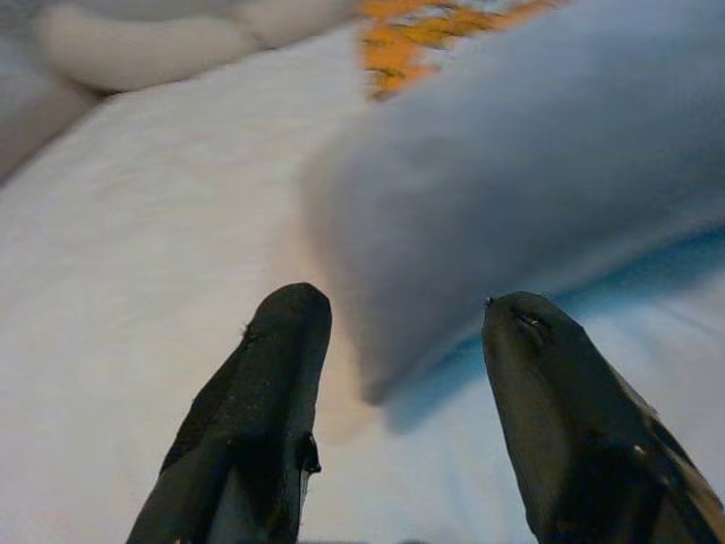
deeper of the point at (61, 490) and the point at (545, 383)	The point at (61, 490).
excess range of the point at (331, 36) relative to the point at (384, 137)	64.6 cm.
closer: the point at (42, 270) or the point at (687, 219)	The point at (687, 219).
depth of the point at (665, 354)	29.0 cm.
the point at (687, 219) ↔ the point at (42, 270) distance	62.7 cm.
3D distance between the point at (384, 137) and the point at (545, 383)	25.4 cm.
